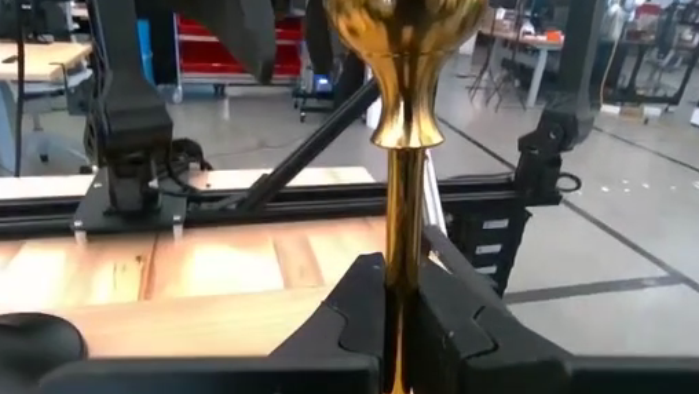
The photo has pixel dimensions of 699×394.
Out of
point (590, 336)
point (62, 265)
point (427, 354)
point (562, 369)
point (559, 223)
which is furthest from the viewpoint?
point (559, 223)

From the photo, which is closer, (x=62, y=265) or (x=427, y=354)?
(x=427, y=354)

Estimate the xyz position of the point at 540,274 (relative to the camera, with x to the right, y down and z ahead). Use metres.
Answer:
(0.885, 0.361, 2.055)

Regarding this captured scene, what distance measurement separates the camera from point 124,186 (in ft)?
1.747

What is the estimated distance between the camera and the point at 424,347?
0.080 m

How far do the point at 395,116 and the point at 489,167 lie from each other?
127.16 inches

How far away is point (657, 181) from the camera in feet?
10.864

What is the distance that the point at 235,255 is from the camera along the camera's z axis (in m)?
0.520

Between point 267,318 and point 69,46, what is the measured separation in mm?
2350

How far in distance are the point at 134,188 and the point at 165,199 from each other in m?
0.049

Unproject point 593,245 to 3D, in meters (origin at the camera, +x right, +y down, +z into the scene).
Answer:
(1.301, 0.260, 2.349)

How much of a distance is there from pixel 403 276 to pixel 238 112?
4.087 metres

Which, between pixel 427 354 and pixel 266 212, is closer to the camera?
pixel 427 354

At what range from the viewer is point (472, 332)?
0.066m

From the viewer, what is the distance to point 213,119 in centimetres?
374.4

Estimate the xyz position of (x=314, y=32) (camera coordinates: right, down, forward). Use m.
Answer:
(-0.013, -0.059, 0.160)

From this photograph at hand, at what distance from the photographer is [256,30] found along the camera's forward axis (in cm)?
13.7

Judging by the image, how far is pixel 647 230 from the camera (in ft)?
8.403

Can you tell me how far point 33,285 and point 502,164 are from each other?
315.7 centimetres

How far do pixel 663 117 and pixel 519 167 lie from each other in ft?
16.834

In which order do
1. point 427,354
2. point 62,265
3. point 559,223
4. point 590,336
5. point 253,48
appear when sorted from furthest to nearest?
1. point 559,223
2. point 590,336
3. point 62,265
4. point 253,48
5. point 427,354

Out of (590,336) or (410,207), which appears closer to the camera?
(410,207)

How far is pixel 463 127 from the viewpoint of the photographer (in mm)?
3862
